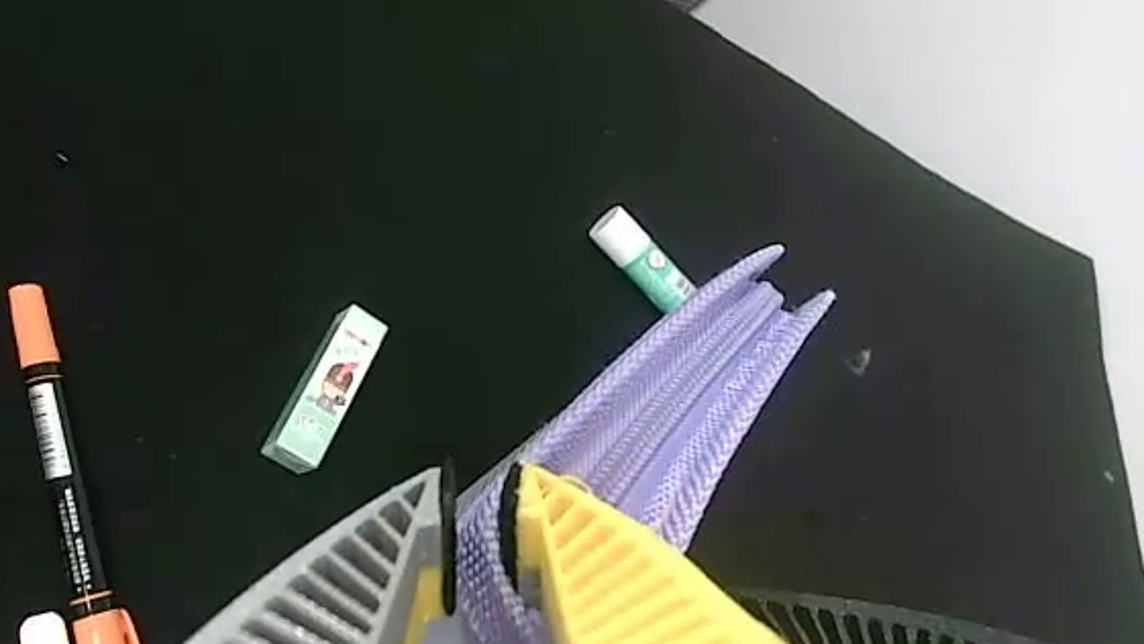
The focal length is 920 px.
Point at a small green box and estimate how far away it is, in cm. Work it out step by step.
Pixel: (329, 388)
Opposite edges: (284, 467), (368, 313)
Apparent size = sqrt((368 - 284)^2 + (467 - 313)^2) = 175 px
True size: about 6.7 cm
Distance = focal length * true size / apparent size = 920 * 6.7 / 175 = 35.2 cm
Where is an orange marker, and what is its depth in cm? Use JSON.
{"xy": [64, 492], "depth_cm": 28.0}
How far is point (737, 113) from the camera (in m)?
0.524
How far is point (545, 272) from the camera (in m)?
0.412
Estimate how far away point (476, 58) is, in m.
0.436
